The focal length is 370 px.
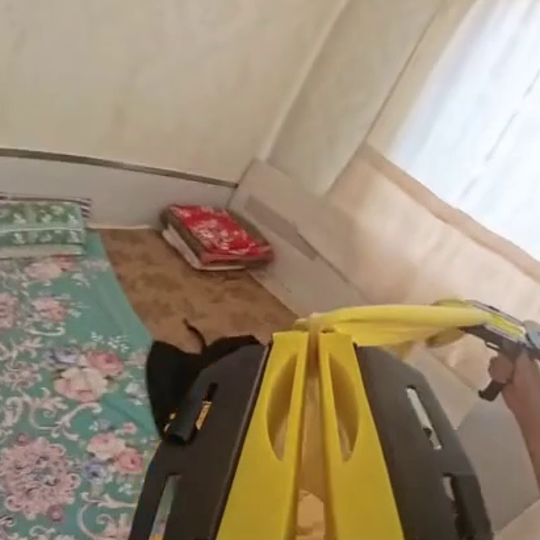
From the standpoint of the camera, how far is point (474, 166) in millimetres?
1602

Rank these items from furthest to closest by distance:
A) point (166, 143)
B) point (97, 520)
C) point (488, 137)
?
point (166, 143) → point (488, 137) → point (97, 520)

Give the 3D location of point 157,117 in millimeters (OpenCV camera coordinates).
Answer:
(-653, -878, 2025)

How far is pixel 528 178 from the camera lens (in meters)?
1.431

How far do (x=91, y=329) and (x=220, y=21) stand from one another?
1708mm

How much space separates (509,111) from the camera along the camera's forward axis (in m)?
1.479

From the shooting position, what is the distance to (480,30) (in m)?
1.550

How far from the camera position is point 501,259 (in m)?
1.521

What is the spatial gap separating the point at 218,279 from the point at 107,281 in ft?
2.174

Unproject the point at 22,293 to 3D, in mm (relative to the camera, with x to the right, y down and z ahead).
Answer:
(-1009, 56, 1342)

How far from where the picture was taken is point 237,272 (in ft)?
7.534

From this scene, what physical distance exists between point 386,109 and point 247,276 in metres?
1.283

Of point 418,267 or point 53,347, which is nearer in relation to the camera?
point 53,347

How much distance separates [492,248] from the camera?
155.1 centimetres

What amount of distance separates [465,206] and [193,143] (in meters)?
1.629

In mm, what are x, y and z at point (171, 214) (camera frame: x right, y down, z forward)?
(-619, -356, 2312)

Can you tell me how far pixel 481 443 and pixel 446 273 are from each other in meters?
0.976

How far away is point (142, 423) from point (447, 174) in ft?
5.646

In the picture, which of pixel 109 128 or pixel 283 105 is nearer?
pixel 109 128

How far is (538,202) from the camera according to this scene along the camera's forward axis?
4.608ft

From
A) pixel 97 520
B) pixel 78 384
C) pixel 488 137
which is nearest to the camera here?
pixel 97 520

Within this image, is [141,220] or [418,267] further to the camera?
[141,220]

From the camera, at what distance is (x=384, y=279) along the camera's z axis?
1902 mm
